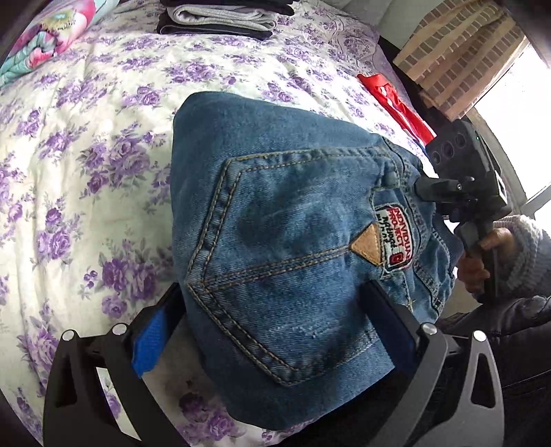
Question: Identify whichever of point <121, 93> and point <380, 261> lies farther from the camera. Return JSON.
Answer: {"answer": "point <121, 93>"}

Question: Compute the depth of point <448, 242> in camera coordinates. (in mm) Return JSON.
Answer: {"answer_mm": 136}

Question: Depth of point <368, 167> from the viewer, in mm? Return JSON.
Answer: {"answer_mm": 110}

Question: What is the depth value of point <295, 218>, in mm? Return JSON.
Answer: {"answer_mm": 88}

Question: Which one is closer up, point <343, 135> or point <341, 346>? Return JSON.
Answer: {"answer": "point <341, 346>"}

